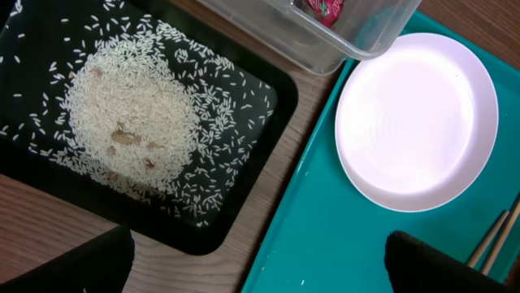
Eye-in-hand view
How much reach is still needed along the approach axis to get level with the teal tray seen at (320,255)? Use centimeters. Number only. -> 14.5
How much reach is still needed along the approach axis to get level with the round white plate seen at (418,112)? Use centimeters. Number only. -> 20.8
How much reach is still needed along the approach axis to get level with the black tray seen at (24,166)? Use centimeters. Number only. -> 13.4
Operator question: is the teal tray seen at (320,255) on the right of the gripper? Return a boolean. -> true
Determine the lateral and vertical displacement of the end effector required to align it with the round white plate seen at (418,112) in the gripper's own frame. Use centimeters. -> right 17.5 and down 2.1
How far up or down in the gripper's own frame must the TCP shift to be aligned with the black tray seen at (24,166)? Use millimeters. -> down 47
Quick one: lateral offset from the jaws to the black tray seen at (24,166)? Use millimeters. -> left 213
